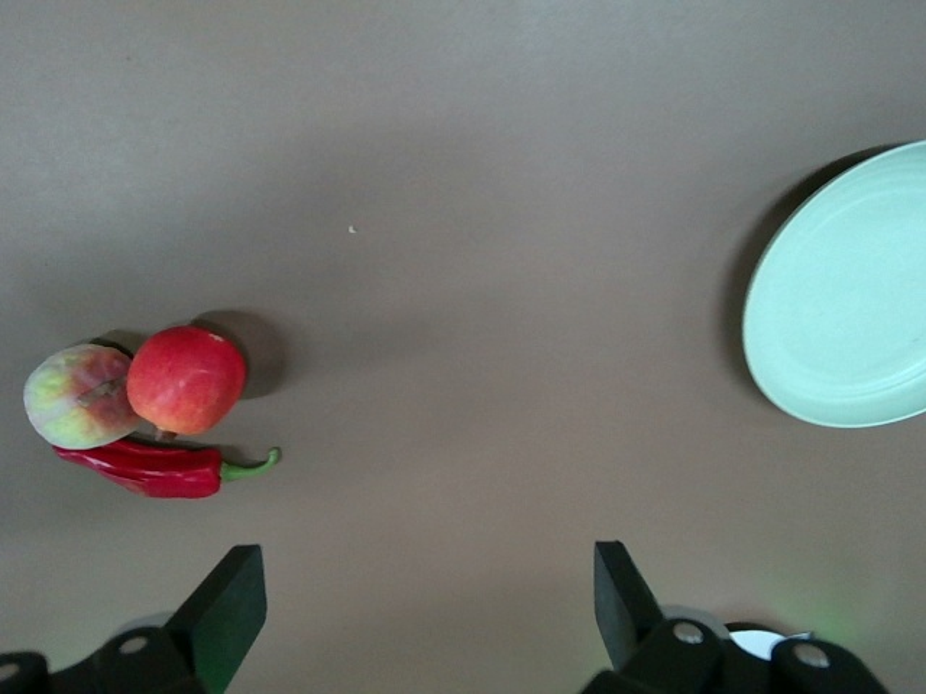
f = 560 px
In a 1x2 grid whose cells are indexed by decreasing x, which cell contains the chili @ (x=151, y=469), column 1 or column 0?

column 1

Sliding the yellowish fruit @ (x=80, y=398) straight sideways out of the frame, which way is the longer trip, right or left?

right

